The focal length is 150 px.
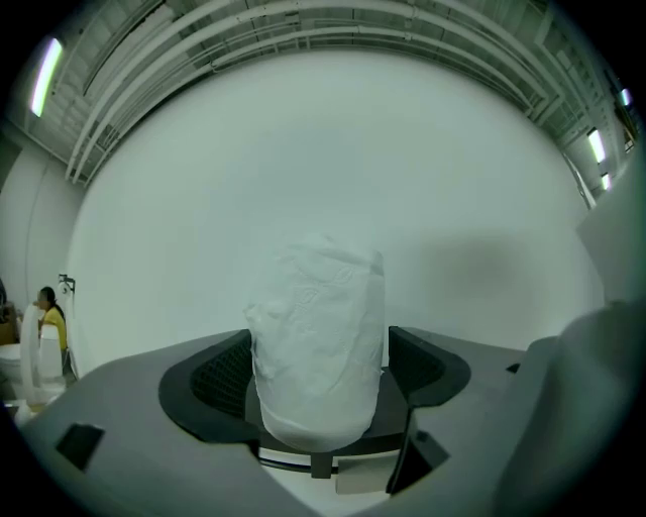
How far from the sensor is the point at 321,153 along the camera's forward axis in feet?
0.786

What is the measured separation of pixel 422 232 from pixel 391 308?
0.382ft

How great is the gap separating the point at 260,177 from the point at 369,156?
0.637ft

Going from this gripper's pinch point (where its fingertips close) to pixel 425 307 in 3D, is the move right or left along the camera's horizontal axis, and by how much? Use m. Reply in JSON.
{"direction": "right", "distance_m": 0.125}

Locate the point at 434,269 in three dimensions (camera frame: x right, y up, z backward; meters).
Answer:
(0.153, -0.017, -0.183)

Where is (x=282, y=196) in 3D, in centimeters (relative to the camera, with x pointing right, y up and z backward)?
(-6.4, 9.4, -22.4)

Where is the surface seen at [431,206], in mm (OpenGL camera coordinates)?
(170, 79, -204)

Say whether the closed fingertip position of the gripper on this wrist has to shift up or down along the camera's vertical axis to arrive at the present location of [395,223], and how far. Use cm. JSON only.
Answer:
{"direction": "up", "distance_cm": 10.0}

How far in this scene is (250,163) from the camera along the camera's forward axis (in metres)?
0.249

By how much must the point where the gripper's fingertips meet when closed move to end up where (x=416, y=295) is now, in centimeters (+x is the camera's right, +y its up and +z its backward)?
(11.3, 0.3, -6.7)

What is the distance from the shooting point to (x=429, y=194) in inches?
8.25

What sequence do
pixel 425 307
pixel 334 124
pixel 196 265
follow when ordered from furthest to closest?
1. pixel 334 124
2. pixel 196 265
3. pixel 425 307

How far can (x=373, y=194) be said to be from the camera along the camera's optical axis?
21.4cm

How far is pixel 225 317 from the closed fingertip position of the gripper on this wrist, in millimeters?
168

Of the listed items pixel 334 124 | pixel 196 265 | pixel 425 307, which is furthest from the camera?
pixel 334 124

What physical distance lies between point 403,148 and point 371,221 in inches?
7.06

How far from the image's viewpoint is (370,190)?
0.709 feet

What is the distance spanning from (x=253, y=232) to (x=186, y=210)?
18.4 cm

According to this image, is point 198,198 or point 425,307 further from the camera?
point 198,198

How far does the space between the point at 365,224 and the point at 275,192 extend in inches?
5.89

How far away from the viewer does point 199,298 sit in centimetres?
19.6

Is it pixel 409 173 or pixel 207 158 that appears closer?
pixel 409 173

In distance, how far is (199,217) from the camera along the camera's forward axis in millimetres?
231

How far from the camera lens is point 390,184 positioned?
21.7 cm

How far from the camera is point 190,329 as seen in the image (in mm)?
185

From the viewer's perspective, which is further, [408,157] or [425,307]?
[408,157]

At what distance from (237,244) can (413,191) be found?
0.285 m
